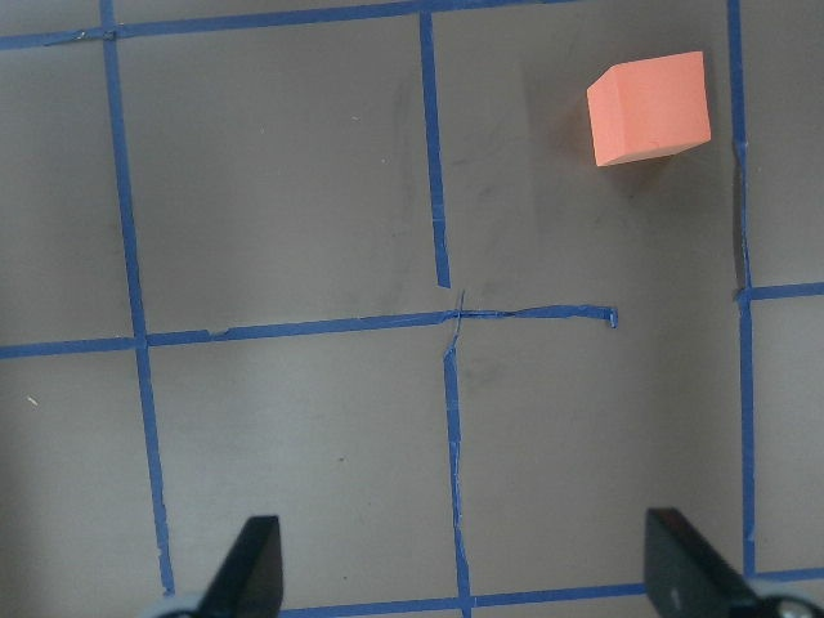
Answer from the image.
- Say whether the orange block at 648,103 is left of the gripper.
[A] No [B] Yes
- A
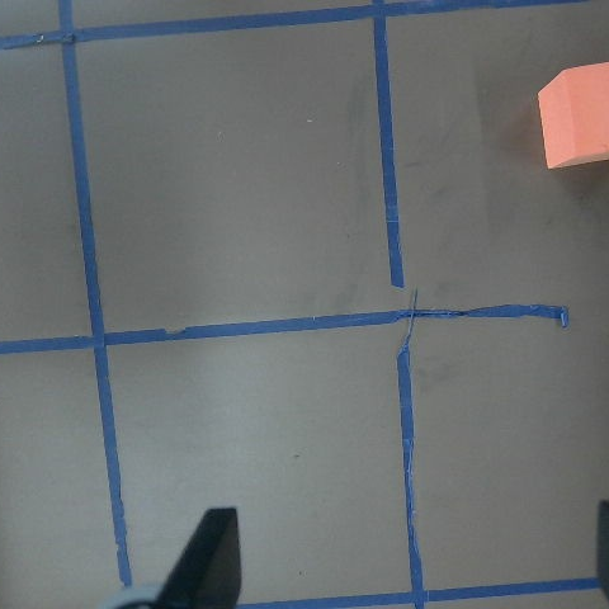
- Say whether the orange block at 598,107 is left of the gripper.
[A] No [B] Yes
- A
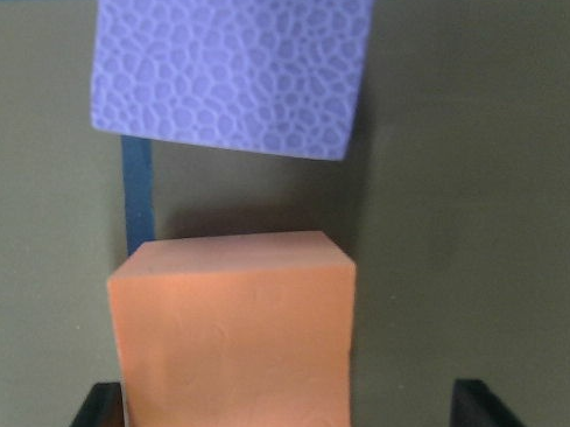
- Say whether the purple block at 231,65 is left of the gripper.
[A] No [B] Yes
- B
